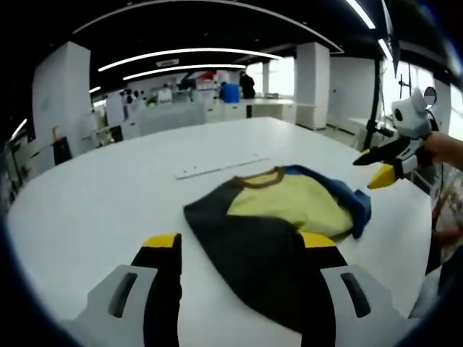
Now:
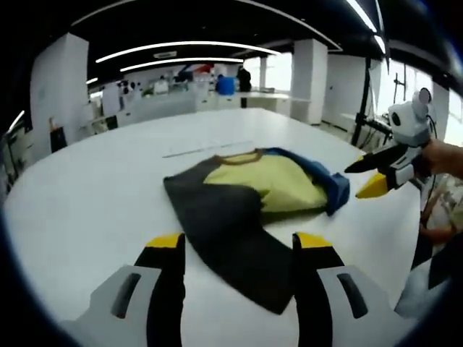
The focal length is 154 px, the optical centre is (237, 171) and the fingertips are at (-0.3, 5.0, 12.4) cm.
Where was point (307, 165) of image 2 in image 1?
[331, 185]
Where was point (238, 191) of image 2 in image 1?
[270, 224]
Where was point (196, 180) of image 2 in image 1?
[219, 209]
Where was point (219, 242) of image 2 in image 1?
[254, 279]
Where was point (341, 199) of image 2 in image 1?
[366, 220]
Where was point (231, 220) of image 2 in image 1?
[265, 257]
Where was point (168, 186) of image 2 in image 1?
[190, 218]
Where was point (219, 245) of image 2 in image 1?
[253, 281]
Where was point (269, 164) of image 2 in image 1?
[293, 186]
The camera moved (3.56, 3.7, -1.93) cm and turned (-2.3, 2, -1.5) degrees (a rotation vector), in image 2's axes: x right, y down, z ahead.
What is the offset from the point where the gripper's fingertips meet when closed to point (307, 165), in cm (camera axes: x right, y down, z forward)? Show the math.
Match in image 1: (331, 185)
Lens distortion: too large to triangulate
Depth ≈ 30.6 cm
Right of the camera ≈ 15.1 cm
Down from the camera ≈ -1.3 cm
From the fingertips = (right, down, depth) - fingertips = (15.1, -1.3, 30.6) - (-0.3, 5.0, 12.4) = (15.4, -6.3, 18.2) cm
Between the fingers? no
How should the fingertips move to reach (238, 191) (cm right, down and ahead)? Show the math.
Match in image 1: (270, 224)
Lens distortion: too large to triangulate
Depth ≈ 23.0 cm
Right of the camera = (x - centre x) · depth / focal length = (238 - 237) · 23.0 / 154 = 0.1 cm
Down from the camera = (y - centre y) · depth / focal length = (191 - 171) · 23.0 / 154 = 3.0 cm
From the fingertips = (right, down, depth) - fingertips = (0.1, 3.0, 23.0) - (-0.3, 5.0, 12.4) = (0.4, -2.0, 10.6) cm
Between the fingers? no
